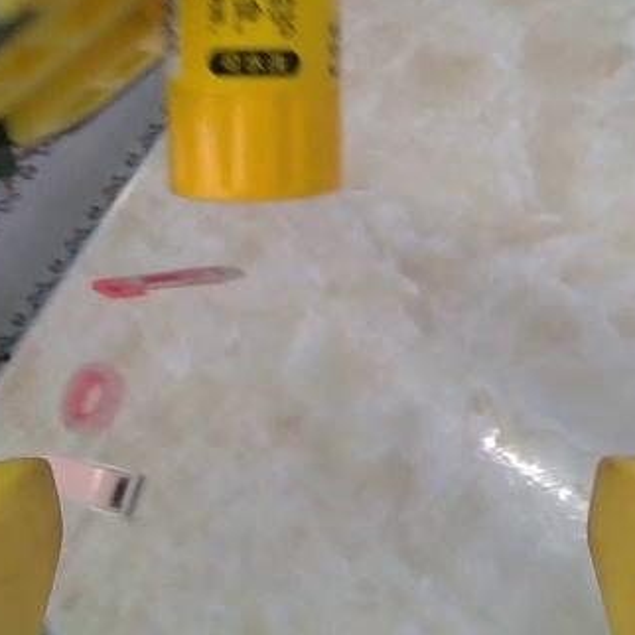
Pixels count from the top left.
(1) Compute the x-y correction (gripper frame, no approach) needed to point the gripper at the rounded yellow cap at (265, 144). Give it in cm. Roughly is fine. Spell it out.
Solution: Left: one centimetre, up: four centimetres
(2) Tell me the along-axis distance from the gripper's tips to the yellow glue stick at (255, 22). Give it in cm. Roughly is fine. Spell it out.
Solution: Three centimetres
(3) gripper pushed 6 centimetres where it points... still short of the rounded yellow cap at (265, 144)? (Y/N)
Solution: N
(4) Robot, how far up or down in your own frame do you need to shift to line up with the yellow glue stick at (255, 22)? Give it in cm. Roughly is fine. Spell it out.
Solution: Up: five centimetres
